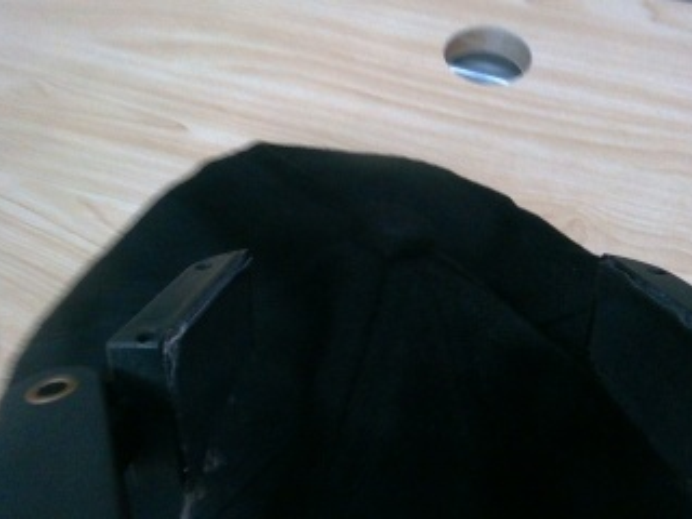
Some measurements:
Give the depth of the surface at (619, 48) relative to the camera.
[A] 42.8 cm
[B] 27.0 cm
B

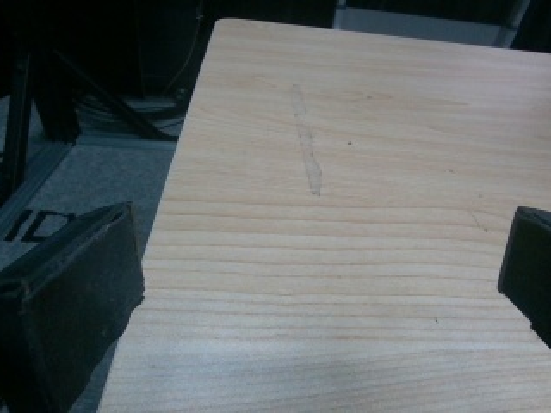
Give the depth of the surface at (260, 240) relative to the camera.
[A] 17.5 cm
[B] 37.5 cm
A

